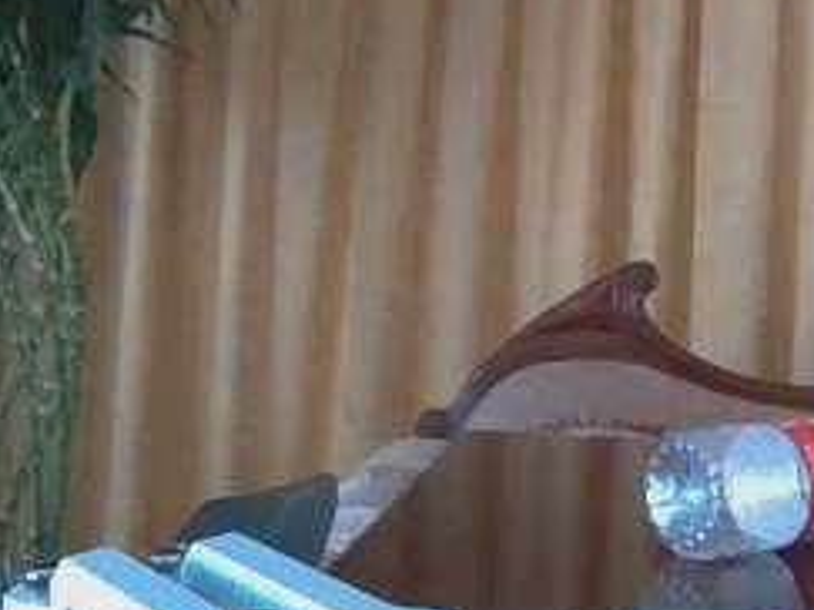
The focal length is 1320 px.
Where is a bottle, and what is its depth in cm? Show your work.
Pixel: (802, 480)
Edges: (797, 422), (811, 545)
Size in pixels = √((811 - 797)² + (545 - 422)²) = 124 px
Physical size ≈ 6.2 cm
Depth = focal length × physical size / size in pixels = 1320 × 6.2 / 124 = 66.0 cm
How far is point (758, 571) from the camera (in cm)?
62.1
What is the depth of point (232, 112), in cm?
267.2
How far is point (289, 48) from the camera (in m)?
2.671
